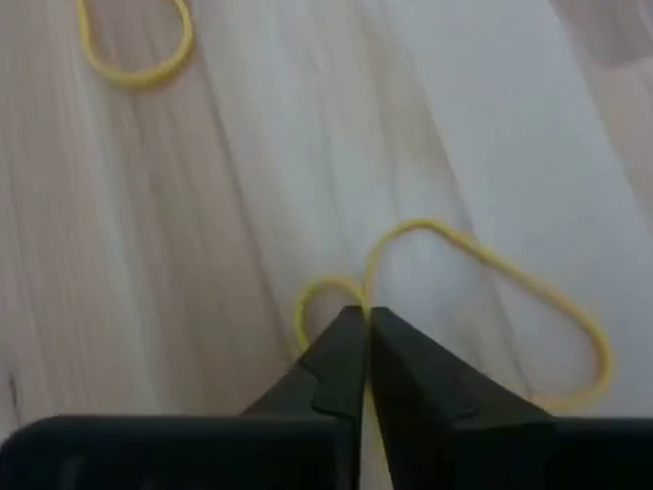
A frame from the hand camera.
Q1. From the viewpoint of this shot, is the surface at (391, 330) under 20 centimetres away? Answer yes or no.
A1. yes

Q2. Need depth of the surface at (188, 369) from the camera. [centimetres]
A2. About 10.5 centimetres from the camera.

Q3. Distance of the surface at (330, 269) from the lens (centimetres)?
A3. I'd say 10.8 centimetres.

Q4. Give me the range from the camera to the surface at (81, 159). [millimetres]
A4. I'd say 112 millimetres.

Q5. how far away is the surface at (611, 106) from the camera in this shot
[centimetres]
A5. 11.4 centimetres, roughly.

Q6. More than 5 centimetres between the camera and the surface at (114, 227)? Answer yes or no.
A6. yes

